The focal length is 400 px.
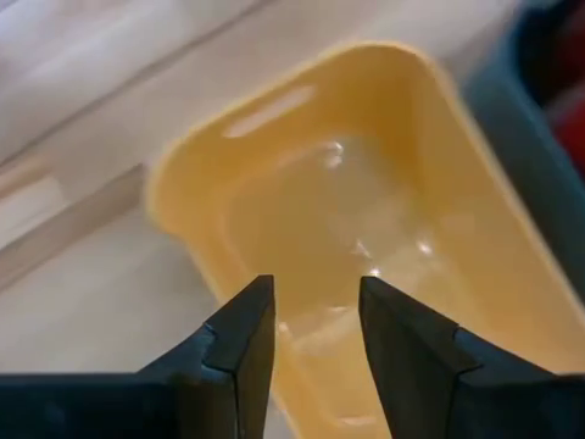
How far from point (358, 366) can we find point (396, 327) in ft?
0.587

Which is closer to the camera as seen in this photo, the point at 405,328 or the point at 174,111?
the point at 405,328

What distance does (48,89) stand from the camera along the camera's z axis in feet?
0.802

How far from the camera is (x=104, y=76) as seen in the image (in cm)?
24.7

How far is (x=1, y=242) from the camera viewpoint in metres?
0.239

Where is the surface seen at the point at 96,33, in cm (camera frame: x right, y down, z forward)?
(-12.5, -11.9, 24.8)

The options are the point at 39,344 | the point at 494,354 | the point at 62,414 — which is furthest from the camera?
the point at 39,344

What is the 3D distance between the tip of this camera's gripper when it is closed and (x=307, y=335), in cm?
14.1

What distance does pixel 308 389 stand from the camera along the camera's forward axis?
236 millimetres

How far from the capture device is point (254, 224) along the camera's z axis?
0.243 m

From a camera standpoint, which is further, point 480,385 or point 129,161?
point 129,161

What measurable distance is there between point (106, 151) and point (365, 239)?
0.171 meters

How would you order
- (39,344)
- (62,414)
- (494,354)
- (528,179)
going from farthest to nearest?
(39,344), (528,179), (494,354), (62,414)

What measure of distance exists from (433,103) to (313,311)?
0.135 meters

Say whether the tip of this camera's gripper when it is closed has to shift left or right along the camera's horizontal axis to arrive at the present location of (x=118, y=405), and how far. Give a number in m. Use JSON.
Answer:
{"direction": "left", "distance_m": 0.023}

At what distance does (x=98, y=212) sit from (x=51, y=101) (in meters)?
0.077

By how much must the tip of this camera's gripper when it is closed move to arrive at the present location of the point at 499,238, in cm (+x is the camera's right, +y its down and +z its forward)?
(9.6, -1.1, 9.1)

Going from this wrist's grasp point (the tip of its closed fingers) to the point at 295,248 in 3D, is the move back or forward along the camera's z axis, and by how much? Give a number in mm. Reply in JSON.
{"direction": "forward", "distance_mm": 135}

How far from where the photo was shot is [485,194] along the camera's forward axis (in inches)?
7.59

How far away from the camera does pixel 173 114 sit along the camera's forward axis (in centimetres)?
24.8

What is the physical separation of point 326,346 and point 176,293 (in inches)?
3.86

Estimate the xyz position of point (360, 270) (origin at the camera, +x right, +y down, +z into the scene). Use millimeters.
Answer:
(42, 32, 247)

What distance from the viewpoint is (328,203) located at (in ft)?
0.814

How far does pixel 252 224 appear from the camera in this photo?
0.797 feet

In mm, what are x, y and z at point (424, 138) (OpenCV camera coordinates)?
(72, -44, 216)

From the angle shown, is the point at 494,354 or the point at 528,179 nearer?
the point at 494,354

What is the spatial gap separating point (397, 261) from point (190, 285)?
5.12 inches
